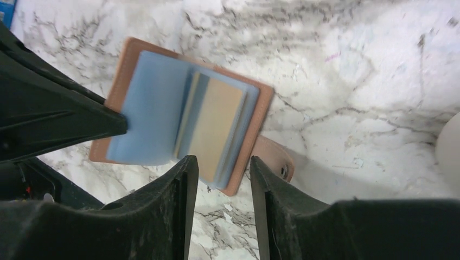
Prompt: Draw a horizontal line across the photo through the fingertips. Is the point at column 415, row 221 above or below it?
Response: In the photo, the point at column 415, row 221 is below the fingertips.

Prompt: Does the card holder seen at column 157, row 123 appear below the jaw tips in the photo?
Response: No.

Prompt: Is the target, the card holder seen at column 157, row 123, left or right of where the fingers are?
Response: That's left.

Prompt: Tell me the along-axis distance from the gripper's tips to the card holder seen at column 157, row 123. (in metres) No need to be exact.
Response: Roughly 0.05 m.

